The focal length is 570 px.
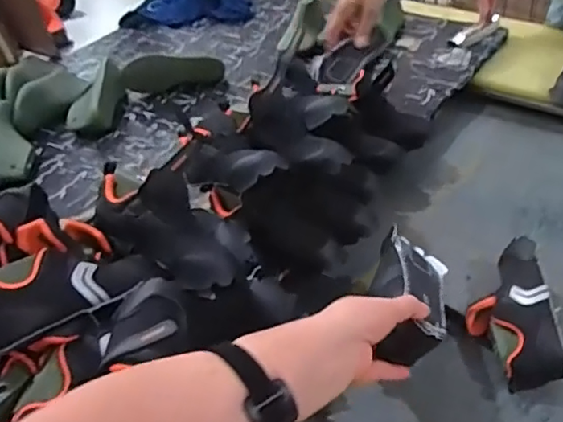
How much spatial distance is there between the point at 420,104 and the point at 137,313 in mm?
693

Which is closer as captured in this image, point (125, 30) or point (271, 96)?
point (271, 96)

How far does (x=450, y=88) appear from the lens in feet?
3.462

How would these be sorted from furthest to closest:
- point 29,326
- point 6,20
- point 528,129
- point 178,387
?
point 6,20 → point 528,129 → point 29,326 → point 178,387

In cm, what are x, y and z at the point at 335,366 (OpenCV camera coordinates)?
(4.2, 11.9, 42.5)

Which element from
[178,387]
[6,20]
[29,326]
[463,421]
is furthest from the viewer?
[6,20]

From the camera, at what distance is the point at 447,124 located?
3.427ft

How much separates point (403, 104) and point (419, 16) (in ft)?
1.144

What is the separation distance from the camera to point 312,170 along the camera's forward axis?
2.333 feet

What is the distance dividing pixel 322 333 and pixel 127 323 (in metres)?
0.192

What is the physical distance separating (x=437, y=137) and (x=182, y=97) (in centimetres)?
46.9

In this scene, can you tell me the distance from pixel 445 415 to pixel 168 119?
71.2 cm

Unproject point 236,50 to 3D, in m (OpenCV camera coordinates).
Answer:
(-0.086, -0.325, 1.235)

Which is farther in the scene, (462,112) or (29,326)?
(462,112)

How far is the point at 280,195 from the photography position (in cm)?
72.2

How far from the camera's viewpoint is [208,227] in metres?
0.722

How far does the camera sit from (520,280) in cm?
68.4

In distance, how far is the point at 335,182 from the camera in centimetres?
73.5

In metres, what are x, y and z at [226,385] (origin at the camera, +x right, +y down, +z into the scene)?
(-0.036, 0.116, 0.373)

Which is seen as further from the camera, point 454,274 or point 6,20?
point 6,20

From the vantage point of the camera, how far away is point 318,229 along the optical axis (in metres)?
0.728

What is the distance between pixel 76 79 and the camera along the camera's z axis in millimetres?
1129

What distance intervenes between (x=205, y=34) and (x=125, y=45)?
168 millimetres
